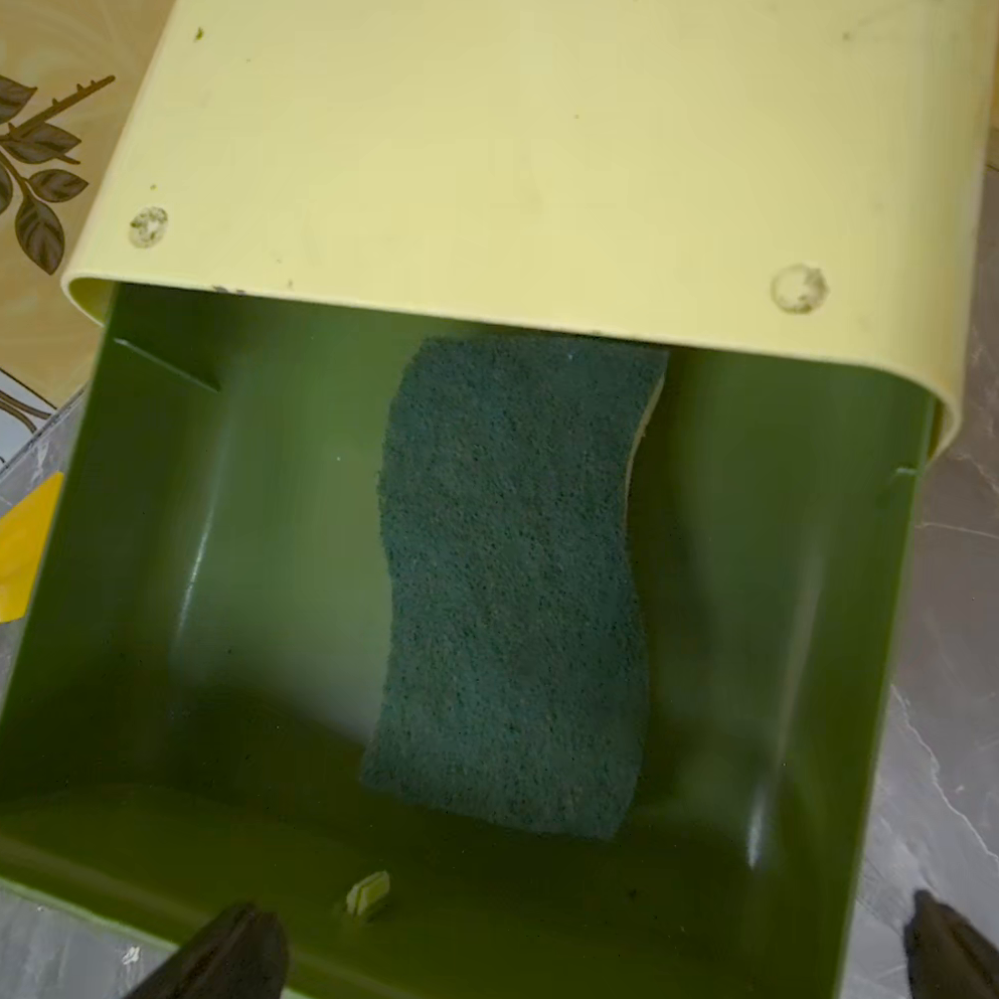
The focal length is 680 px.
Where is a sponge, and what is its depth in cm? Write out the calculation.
Position in the image: (508, 739)
Edges: (389, 575), (635, 591)
Apparent span = √((635 − 389)² + (591 − 575)²) = 247 px
Physical span ≈ 6.6 cm
Distance from the camera = focal length × physical span / apparent span = 680 × 6.6 / 247 = 18.2 cm
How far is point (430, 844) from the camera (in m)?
0.174
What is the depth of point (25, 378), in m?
0.464
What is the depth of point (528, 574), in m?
0.174
